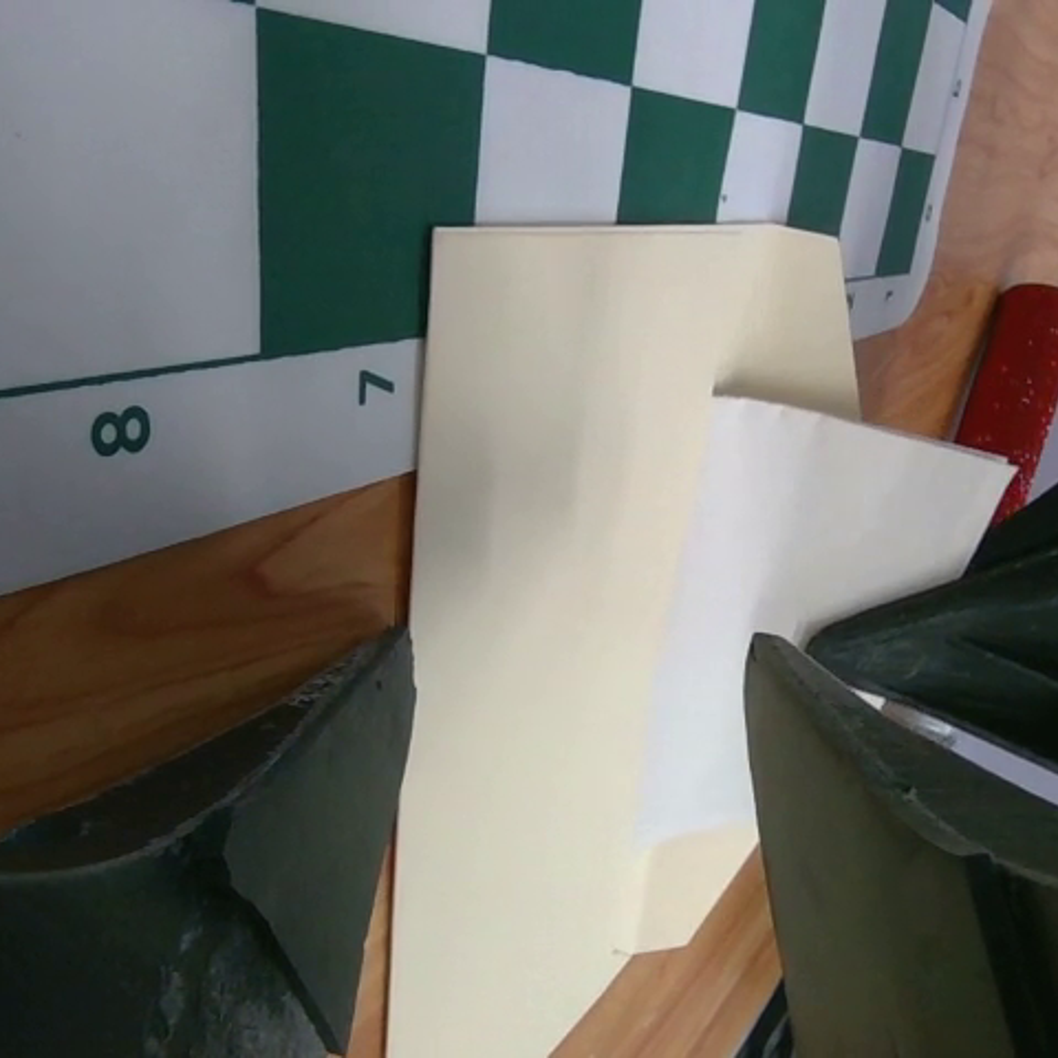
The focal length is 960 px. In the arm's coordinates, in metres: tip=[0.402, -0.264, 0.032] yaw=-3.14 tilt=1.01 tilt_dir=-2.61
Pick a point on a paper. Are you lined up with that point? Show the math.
Paper: at (594, 325)
Where the gripper would land, going straight down: (458, 603)
Offset right in the image ≈ 0.035 m
Offset up in the image ≈ 0.042 m
Image right, in the arm's axes = (cos(yaw), sin(yaw)) = (cos(-3.14), sin(-3.14)) = (-1.000, -0.002)
Image up, in the arm's axes = (-sin(yaw), cos(yaw)) = (0.002, -1.000)
Move = offset right * image right + offset up * image up = 0.035 * (-1.000, -0.002) + 0.042 * (0.002, -1.000) = (-0.035, -0.042) m
New position = tip + move = (0.402, -0.264) + (-0.035, -0.042) = (0.367, -0.306) m
Distance to move = sqrt((-0.035)^2 + (-0.042)^2) = 0.055 m
Lined up (within 0.02 m)? 0.055 >= 0.02, so no
